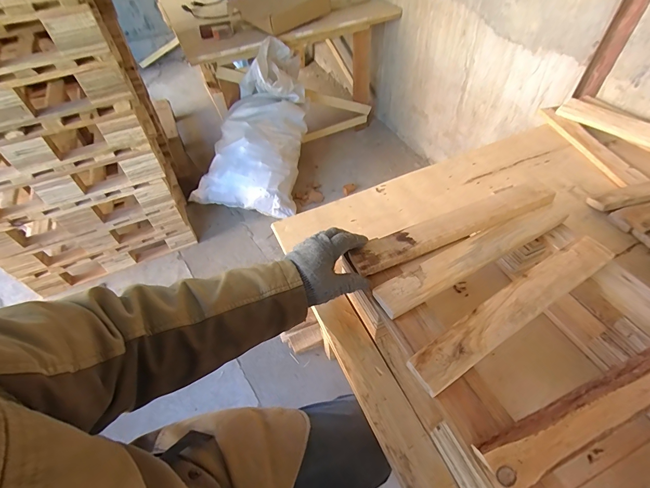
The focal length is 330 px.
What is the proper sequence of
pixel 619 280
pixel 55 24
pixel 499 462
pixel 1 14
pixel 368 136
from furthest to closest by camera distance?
1. pixel 368 136
2. pixel 55 24
3. pixel 1 14
4. pixel 619 280
5. pixel 499 462

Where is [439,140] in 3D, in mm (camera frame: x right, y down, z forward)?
(559, -506, 1602)

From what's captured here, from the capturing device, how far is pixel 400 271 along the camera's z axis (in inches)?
19.26

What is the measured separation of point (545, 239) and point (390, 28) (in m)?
1.57

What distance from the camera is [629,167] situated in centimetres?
76.2

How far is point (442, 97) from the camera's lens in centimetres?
148.9

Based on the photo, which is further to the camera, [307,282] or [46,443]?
[307,282]

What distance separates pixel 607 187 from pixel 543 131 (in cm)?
22.5

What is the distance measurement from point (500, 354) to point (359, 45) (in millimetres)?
1623

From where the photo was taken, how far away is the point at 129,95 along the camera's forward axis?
106.7 centimetres

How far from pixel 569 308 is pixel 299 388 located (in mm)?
814

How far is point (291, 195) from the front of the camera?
164.4cm

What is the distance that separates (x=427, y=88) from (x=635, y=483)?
1.57 metres

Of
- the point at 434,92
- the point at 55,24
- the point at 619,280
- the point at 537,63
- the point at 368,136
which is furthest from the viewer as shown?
the point at 368,136

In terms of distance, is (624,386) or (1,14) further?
(1,14)

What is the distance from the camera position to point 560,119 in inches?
35.21

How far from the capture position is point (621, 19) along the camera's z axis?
2.651 ft

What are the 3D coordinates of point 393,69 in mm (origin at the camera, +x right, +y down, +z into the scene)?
(370, -945, 1779)

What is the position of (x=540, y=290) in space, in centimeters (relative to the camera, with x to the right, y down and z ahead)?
(29.2, 6.2, 44.6)

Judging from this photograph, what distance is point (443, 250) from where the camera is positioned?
1.635 ft

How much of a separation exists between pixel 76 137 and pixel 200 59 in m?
0.58

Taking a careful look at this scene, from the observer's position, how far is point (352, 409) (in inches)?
22.25
